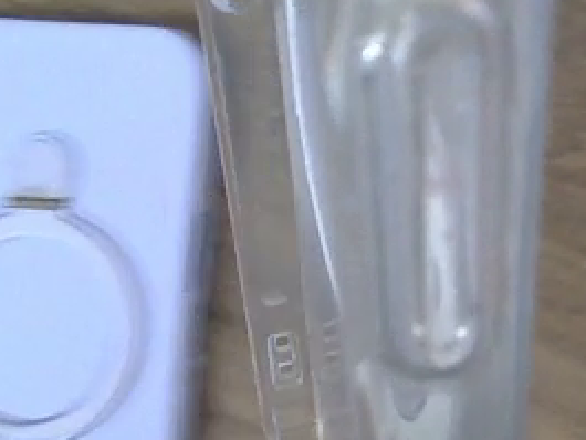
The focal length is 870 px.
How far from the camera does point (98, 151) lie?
8.53 inches

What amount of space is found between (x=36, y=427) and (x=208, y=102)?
0.284ft

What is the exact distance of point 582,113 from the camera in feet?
0.665

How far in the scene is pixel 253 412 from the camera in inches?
8.33

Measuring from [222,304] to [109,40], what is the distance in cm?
6.8

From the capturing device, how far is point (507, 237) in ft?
0.662

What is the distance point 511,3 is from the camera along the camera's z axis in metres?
0.211

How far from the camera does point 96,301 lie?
212mm

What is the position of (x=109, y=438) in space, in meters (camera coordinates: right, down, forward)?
(-0.042, 0.051, 0.206)

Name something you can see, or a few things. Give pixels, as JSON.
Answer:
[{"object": "empty clear phone case", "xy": [403, 166]}]

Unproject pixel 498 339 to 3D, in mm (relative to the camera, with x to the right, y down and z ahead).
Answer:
(49, 28, 198)

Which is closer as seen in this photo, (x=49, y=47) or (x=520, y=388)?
(x=520, y=388)

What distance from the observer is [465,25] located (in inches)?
8.36

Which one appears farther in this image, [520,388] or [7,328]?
[7,328]

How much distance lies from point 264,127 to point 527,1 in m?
0.072

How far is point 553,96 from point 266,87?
0.071 m

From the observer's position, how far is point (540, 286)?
199 mm
